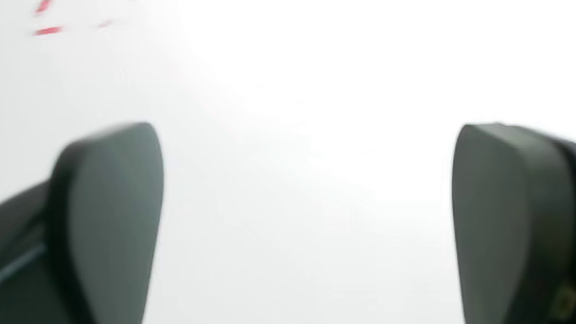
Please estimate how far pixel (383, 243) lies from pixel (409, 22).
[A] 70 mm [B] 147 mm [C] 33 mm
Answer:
B
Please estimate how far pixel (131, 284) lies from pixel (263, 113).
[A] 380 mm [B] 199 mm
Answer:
B
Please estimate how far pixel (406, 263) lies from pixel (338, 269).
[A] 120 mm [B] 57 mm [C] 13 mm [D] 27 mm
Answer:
D
